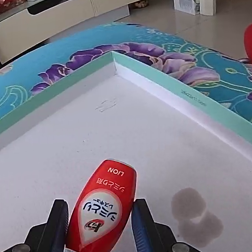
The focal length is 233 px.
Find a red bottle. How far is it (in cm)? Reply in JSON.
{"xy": [102, 214], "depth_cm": 10.4}
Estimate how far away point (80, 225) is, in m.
0.10
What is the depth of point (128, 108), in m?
0.23
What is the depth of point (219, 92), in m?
0.21
